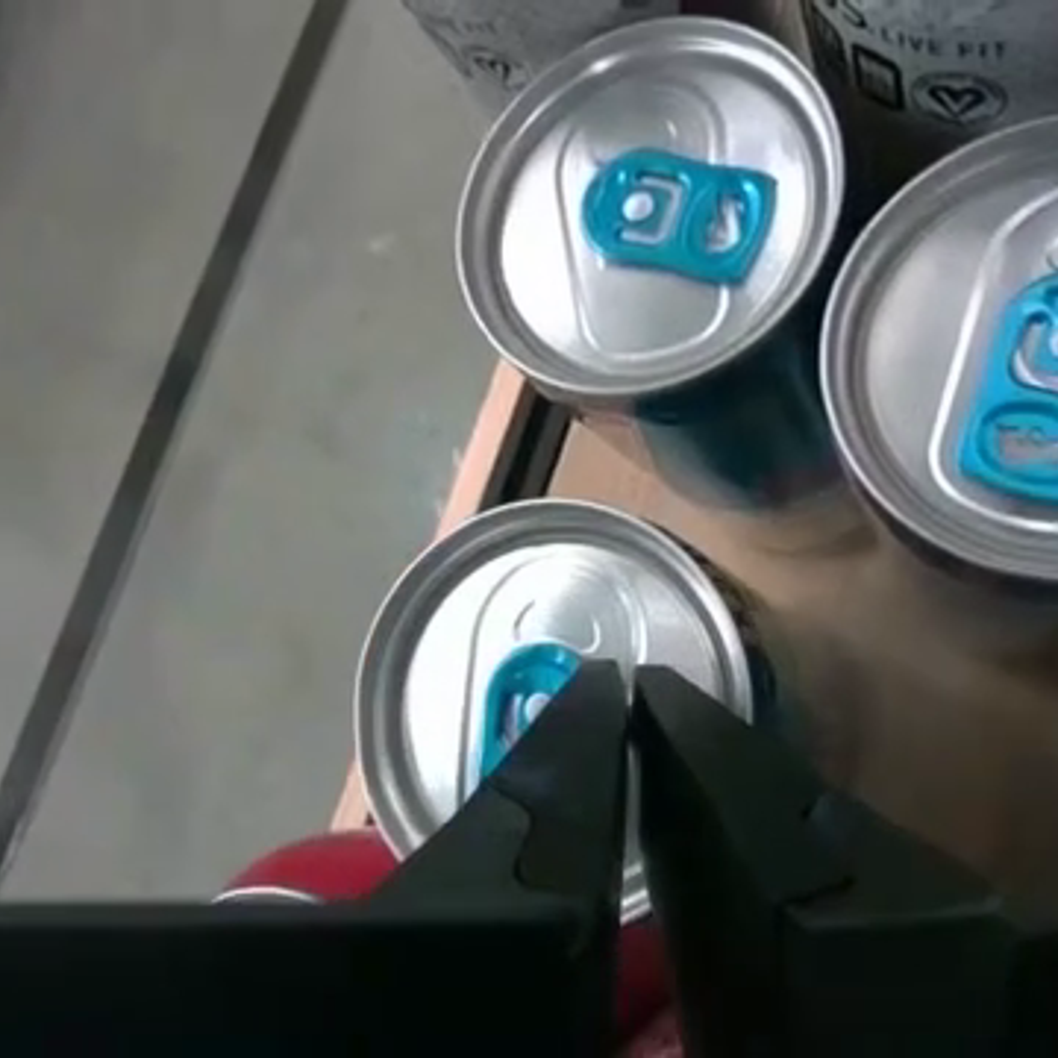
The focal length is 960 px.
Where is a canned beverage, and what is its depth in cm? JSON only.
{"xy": [648, 210], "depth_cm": 11.7}
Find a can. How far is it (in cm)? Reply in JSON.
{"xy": [556, 586], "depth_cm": 11.5}
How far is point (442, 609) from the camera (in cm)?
11.9
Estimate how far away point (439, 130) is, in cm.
142.1
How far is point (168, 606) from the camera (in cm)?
146.7
